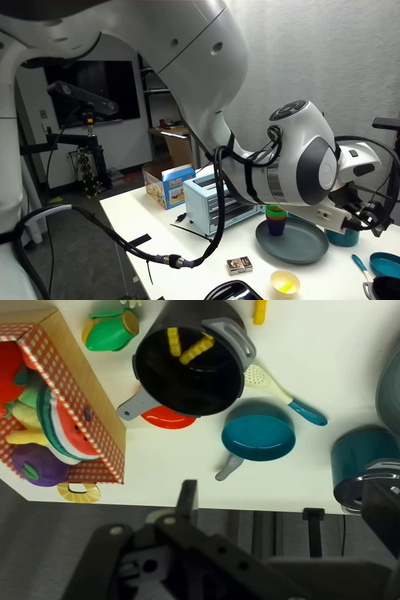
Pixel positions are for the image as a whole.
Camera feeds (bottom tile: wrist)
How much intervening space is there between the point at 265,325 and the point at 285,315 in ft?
0.082

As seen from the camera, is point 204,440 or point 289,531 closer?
point 204,440

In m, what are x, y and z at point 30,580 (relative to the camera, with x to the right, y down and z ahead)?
(-0.761, 0.589, 1.429)

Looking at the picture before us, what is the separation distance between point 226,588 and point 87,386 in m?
0.414

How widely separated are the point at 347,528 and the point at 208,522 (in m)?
0.504

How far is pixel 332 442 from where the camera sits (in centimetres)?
50.1

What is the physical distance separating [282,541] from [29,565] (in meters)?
1.163

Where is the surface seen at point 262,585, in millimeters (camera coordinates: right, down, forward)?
(15, 33, 74)

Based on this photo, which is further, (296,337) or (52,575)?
(52,575)

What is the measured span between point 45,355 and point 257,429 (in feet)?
1.015

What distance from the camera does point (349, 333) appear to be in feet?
1.131

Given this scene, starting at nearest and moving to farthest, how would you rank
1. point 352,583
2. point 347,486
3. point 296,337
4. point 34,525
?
point 352,583 → point 296,337 → point 347,486 → point 34,525

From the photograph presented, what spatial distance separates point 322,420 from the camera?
447 mm

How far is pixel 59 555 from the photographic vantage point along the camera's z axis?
1444 millimetres

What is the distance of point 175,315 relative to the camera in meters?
0.288

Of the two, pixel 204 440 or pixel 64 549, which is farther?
pixel 64 549

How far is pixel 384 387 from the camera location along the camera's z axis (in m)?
0.370

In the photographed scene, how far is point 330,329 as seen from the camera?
1.129ft

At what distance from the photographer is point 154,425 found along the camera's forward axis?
1.773ft

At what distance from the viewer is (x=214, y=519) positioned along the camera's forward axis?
119.5cm

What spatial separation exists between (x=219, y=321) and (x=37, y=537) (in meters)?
1.580

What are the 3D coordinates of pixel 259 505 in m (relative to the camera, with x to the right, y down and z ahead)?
(0.142, 0.132, 0.724)

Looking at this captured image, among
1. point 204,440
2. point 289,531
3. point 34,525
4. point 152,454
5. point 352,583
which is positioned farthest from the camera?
point 34,525
